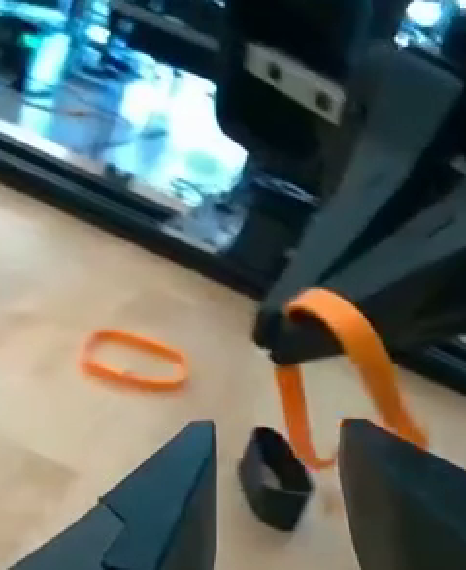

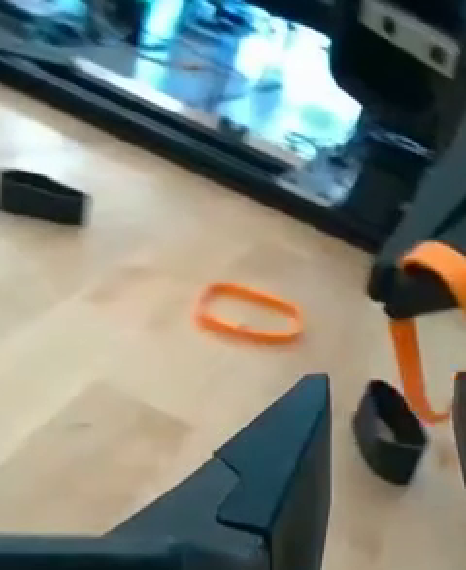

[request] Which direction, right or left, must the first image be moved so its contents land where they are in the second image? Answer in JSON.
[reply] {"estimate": "right"}
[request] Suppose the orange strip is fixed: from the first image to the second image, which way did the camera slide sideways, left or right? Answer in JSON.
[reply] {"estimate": "left"}
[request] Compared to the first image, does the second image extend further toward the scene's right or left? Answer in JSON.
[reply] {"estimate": "left"}
